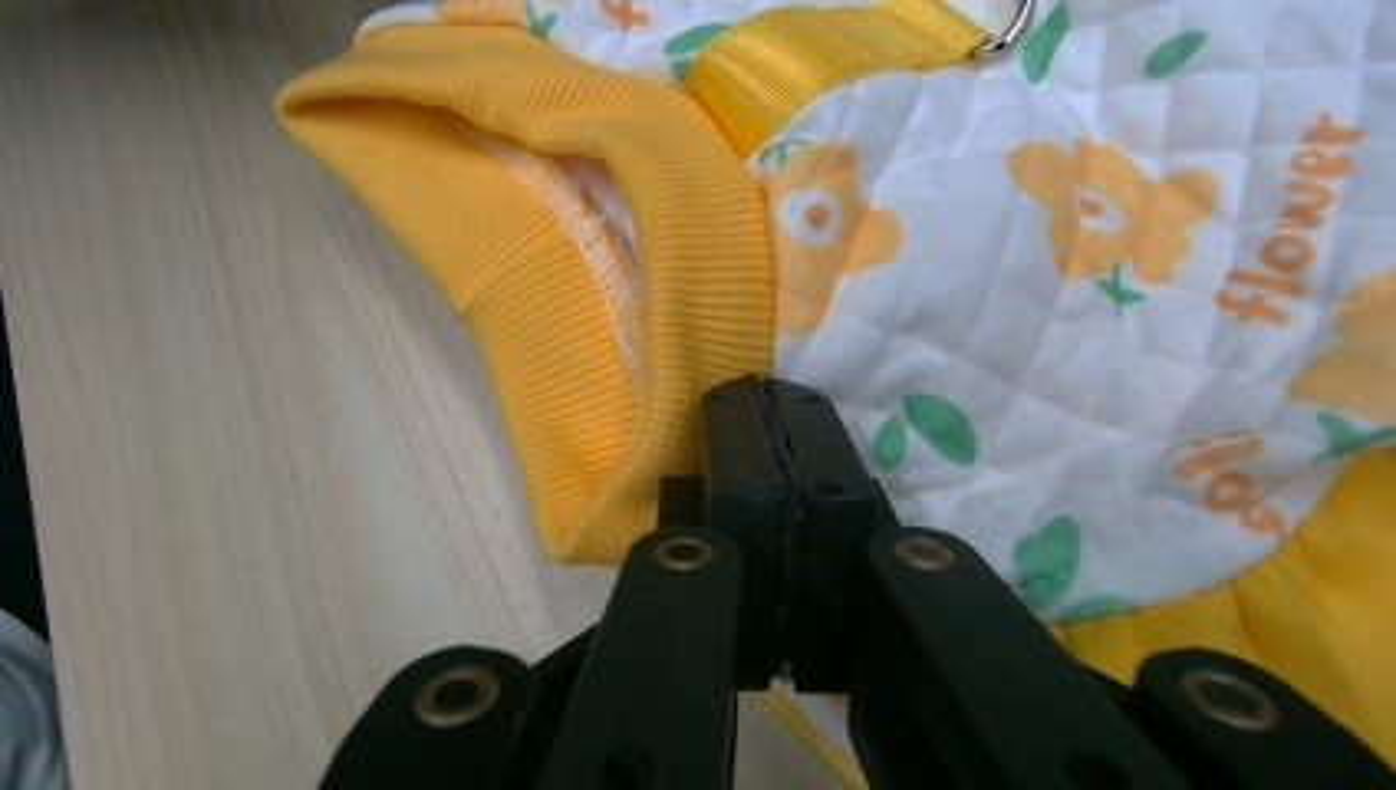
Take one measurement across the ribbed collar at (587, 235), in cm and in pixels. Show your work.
Physical size ≈ 4.5 cm
Endpoints: (458, 315), (733, 145)
Size in the image = √((733 - 458)² + (315 - 145)²) = 323 px
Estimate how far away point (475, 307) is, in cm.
10.0
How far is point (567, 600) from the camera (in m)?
0.12
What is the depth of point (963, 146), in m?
0.09
